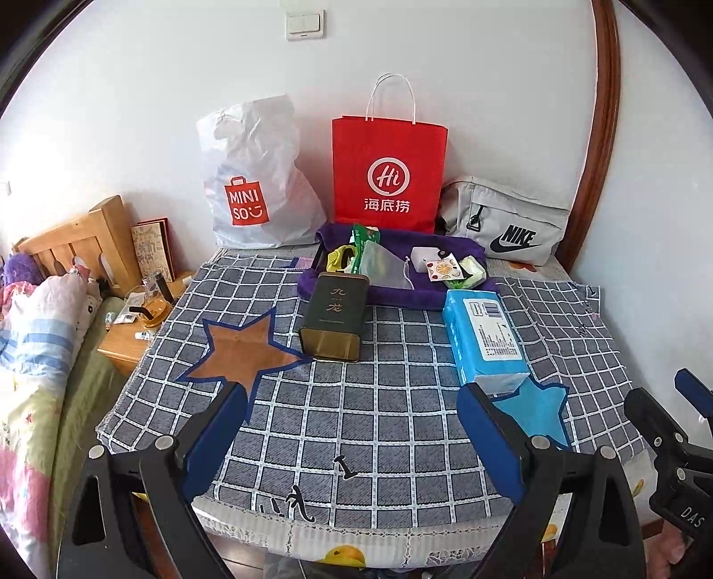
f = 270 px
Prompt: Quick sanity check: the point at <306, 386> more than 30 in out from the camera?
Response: No

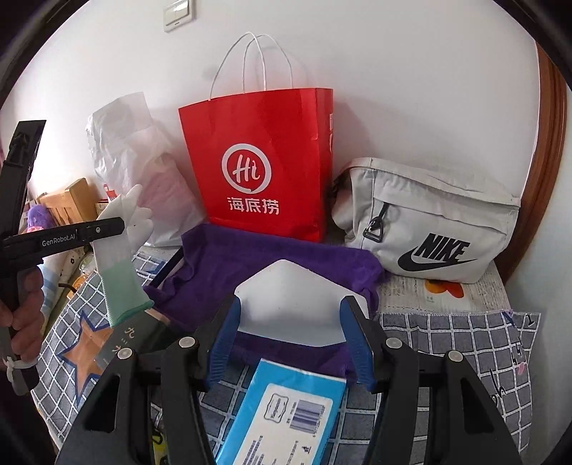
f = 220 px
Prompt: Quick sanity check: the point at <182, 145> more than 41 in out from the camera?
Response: No

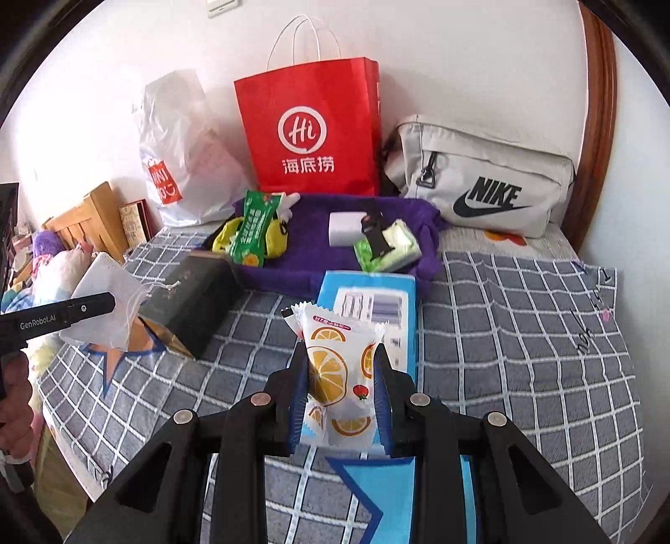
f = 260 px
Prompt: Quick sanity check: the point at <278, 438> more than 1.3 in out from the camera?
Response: Yes

